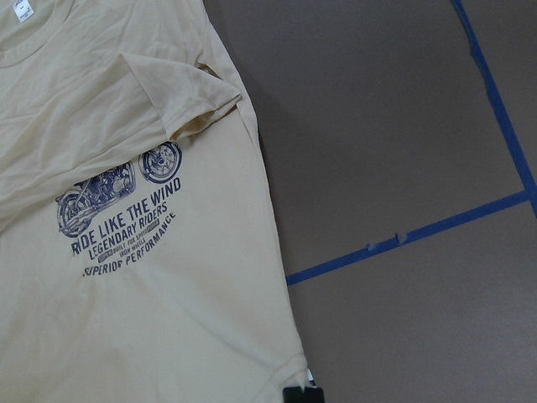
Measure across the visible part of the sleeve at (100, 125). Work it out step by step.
Actual size ≈ 10.4 cm
Edge pixels: (79, 82), (120, 163)
Size in pixels = √((120 - 79)² + (163 - 82)²) = 91 px
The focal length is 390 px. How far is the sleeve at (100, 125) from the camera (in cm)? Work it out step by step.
Distance = focal length × actual size / size in pixels = 390 × 10.4 / 91 = 44.6 cm
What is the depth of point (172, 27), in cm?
41.9
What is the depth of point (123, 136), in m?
0.434
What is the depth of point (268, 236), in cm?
38.4
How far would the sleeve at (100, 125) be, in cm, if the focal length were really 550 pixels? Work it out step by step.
Distance = focal length × actual size / size in pixels = 550 × 10.4 / 91 = 62.9 cm
